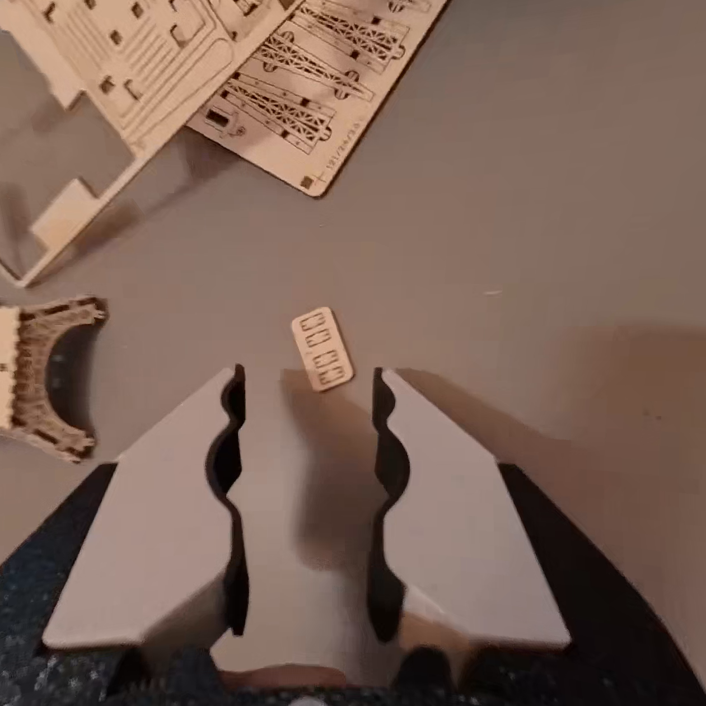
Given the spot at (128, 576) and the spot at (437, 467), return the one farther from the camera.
The spot at (437, 467).
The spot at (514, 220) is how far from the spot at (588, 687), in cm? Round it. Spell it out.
Fifteen centimetres.
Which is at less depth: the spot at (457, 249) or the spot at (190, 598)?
The spot at (190, 598).
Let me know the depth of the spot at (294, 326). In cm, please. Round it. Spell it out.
Eighteen centimetres.
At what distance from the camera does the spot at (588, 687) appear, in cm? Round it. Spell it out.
Five centimetres.
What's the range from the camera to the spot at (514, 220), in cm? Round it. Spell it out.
Seventeen centimetres.
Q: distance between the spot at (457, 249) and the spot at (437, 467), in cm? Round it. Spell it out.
Ten centimetres.
